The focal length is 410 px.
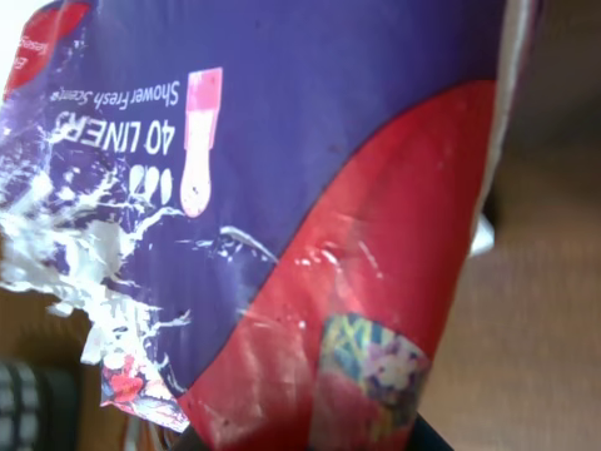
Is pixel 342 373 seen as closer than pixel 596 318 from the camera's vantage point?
Yes

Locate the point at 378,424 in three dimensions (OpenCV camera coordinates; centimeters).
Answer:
(1.1, 2.8, 5.7)

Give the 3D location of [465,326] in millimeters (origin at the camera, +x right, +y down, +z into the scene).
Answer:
(88, 54, 219)

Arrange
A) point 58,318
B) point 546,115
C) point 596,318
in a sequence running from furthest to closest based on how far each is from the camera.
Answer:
point 58,318 → point 546,115 → point 596,318

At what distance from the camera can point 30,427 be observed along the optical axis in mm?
391

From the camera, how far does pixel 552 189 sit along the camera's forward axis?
20.6 centimetres

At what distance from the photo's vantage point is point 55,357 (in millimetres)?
484

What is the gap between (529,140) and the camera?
0.707 feet

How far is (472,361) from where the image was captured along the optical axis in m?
0.214

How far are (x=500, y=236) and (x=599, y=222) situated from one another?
43 millimetres

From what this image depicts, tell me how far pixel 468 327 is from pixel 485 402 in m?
0.037

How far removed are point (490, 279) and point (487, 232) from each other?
1.00 inches

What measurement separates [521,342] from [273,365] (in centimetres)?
18.5

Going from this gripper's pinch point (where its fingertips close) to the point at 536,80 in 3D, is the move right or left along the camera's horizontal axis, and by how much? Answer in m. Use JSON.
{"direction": "right", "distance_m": 0.129}

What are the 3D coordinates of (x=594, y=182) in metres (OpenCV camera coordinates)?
(0.140, -0.021, 0.196)

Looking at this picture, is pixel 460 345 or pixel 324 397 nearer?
pixel 324 397

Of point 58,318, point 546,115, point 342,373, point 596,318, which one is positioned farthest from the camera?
point 58,318

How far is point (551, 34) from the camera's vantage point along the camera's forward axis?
0.714ft

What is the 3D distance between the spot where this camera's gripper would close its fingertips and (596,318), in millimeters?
165

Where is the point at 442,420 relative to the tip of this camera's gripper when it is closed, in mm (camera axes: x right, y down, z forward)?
(78, 70, 123)

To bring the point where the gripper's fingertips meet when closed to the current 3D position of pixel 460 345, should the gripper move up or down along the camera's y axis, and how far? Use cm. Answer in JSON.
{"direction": "down", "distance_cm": 3.0}

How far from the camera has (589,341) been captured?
18.7 cm

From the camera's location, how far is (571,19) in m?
0.213

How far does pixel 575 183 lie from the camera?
0.200m

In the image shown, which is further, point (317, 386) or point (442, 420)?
point (442, 420)

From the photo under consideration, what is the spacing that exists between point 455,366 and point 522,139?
126mm

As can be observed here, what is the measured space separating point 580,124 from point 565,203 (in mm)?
40
